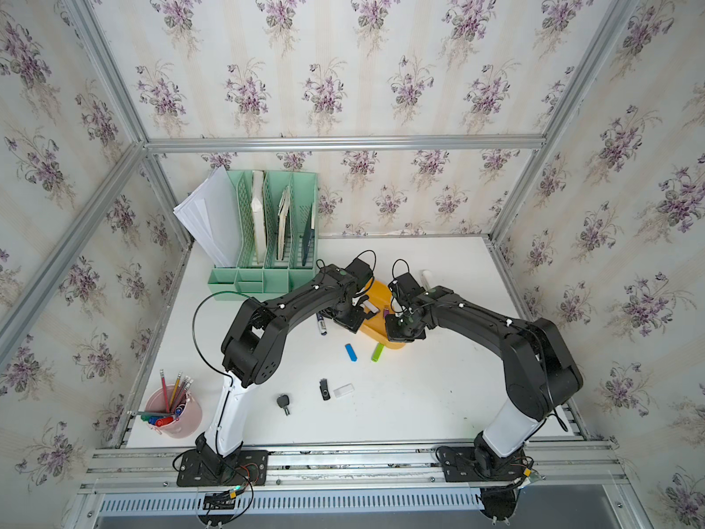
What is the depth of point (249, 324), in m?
0.55
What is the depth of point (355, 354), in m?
0.93
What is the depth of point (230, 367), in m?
0.57
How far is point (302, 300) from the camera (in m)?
0.61
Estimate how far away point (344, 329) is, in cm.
86.0
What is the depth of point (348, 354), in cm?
93.2
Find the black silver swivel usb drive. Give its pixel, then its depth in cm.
(323, 384), 87.3 cm
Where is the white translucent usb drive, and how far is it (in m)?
(345, 389), 0.867 m
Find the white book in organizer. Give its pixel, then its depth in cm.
(260, 251), 107.5 cm
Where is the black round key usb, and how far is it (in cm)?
(282, 401), 81.5 cm
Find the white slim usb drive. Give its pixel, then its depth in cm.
(370, 383), 88.2 cm
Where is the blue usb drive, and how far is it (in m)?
(348, 347), 0.945 m
